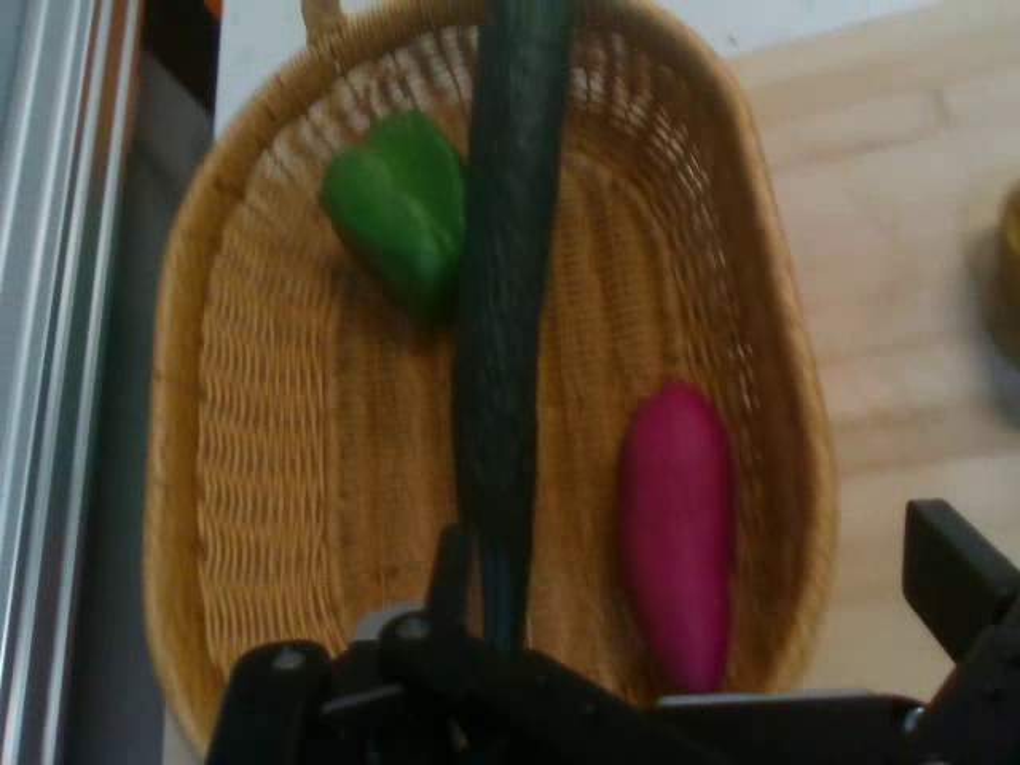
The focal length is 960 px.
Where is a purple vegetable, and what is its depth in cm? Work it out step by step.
Pixel: (678, 518)
Endpoints: (622, 537), (733, 537)
Apparent size = 733 - 622 = 111 px
True size ≈ 4.0 cm
Distance from the camera = focal length · true size / apparent size = 960 · 4.0 / 111 = 34.6 cm
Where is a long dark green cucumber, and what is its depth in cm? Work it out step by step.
Pixel: (521, 75)
Endpoints: (460, 319), (539, 325)
Apparent size = √((539 - 460)² + (325 - 319)²) = 79 px
True size ≈ 3.2 cm
Distance from the camera = focal length · true size / apparent size = 960 · 3.2 / 79 = 38.9 cm
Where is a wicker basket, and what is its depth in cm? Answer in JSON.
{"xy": [298, 501], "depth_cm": 43.5}
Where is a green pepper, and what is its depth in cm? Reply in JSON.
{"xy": [391, 198], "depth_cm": 41.4}
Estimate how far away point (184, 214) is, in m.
0.44
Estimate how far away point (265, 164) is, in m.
0.46
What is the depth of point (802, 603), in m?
0.31
